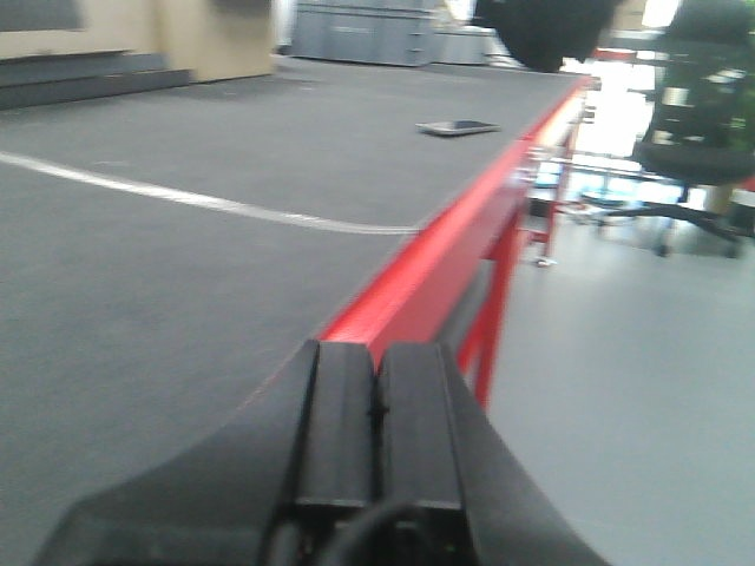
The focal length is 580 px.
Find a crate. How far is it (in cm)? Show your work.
Position in the image: (383, 35)
Edges: (293, 31), (434, 39)
Apparent size = √((434 − 293)² + (39 − 31)²) = 141 px
Real size ≈ 56.5 cm
Distance from the camera = focal length × real size ÷ apparent size = 580 × 56.5 ÷ 141 = 232.4 cm
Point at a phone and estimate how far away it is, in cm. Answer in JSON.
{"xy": [460, 126], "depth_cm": 107.7}
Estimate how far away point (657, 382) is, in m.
1.654
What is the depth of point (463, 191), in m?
0.748
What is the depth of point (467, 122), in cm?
112.0
